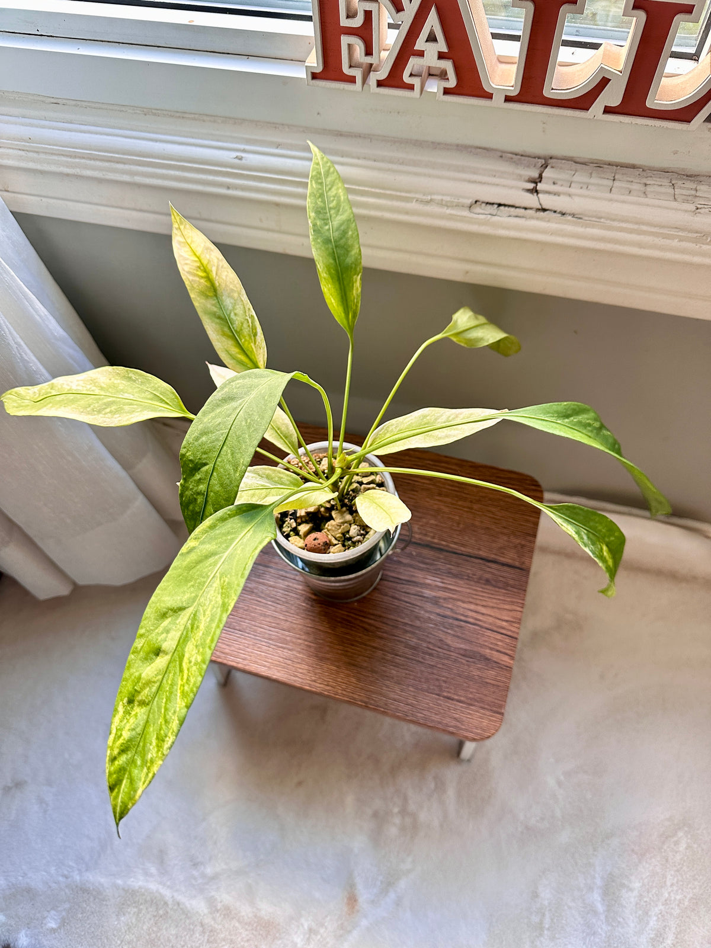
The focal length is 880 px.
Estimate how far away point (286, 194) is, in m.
0.728
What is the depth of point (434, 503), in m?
0.811
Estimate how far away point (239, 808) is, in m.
0.917
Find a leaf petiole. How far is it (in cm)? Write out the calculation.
Position in the image: (398, 385)
Endpoints: (362, 452), (438, 333)
Span in the image = sqrt((438 - 362)^2 + (452 - 333)^2) = 141 px
Physical span: about 11.1 cm
Depth = focal length * physical span / span in the image = 880 * 11.1 / 141 = 69.3 cm
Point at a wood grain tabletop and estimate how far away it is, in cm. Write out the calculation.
Position in the image: (409, 611)
Endpoints: (252, 673), (534, 543)
Span in the image = sqrt((534 - 252)^2 + (673 - 543)^2) = 311 px
Physical span: about 26.5 cm
Depth = focal length * physical span / span in the image = 880 * 26.5 / 311 = 75.0 cm
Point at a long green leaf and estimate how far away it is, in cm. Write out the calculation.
Position in the image: (178, 644)
Endpoints: (115, 818), (243, 505)
Span in the image = sqrt((243 - 115)^2 + (818 - 505)^2) = 338 px
Physical span: about 19.3 cm
Depth = focal length * physical span / span in the image = 880 * 19.3 / 338 = 50.2 cm
